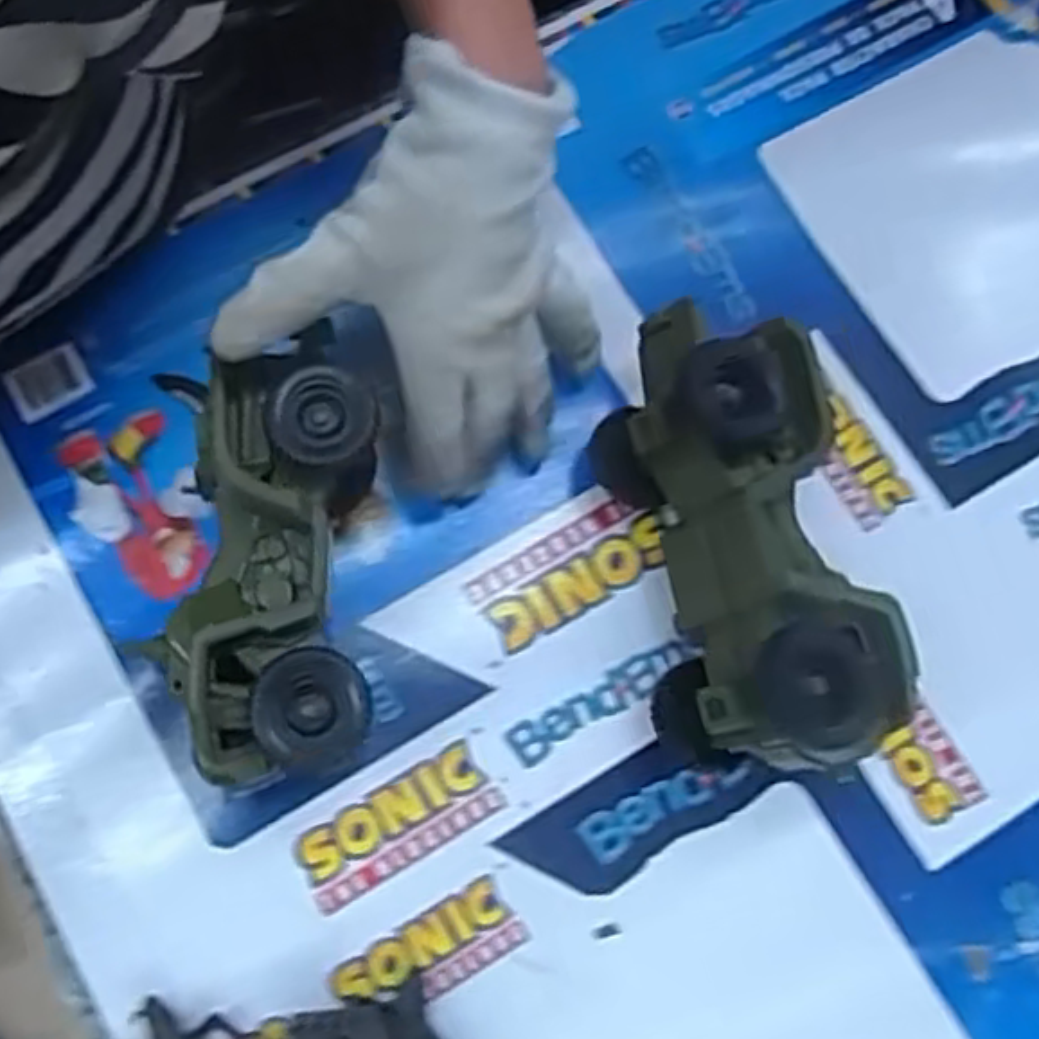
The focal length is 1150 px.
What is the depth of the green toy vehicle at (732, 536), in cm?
47.1
